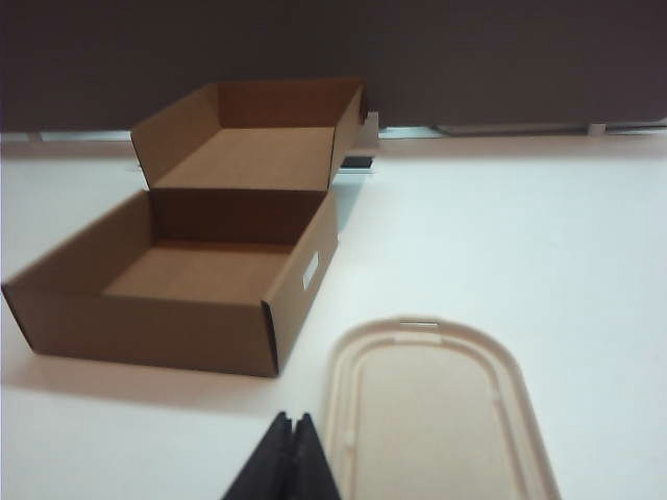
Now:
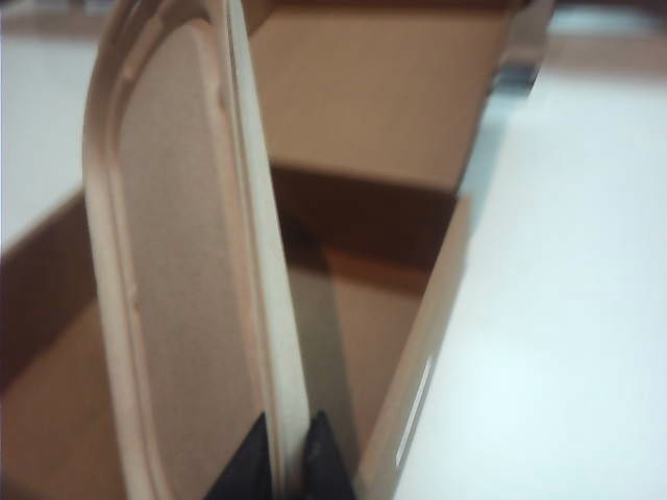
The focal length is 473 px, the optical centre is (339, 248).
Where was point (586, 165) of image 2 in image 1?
[400, 193]
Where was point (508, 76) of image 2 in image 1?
[358, 161]
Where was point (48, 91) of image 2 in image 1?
[31, 185]
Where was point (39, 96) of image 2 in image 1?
[24, 188]
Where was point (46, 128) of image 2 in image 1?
[40, 204]
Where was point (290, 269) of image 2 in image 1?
[242, 244]
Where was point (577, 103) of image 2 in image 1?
[397, 170]
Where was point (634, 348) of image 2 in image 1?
[420, 250]
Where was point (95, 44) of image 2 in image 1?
[60, 158]
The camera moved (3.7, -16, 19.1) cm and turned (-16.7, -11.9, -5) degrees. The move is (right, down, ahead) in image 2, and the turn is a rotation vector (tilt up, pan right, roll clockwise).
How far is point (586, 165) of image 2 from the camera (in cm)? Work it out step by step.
Same point in image 1: (400, 193)
Lens distortion: small
Corrected for the turn = (400, 193) rotated by (16.7, 11.9, 5) degrees = (526, 48)
Disparity in y = 48 - 165 = -117 px
Pixels from centre = 48 - 248 = -200 px
Depth = (focal length · move down - pixels from centre · move ahead) / disparity = (473 · (-16) - (-200) · 19.1) / (-117) = (-7568 - (-3820)) / (-117) = -3748 / (-117) = 32.0 cm
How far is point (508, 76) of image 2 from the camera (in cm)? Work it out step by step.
Same point in image 1: (358, 161)
Lens distortion: small
Corrected for the turn = (358, 161) rotated by (16.7, 11.9, 5) degrees = (482, 6)
Disparity in y = 6 - 76 = -70 px
Pixels from centre = 6 - 248 = -242 px
Depth = (focal length · move down - pixels from centre · move ahead) / disparity = (473 · (-16) - (-242) · 19.1) / (-70) = (-7568 - (-4622.2)) / (-70) = -2945.8 / (-70) = 42.1 cm
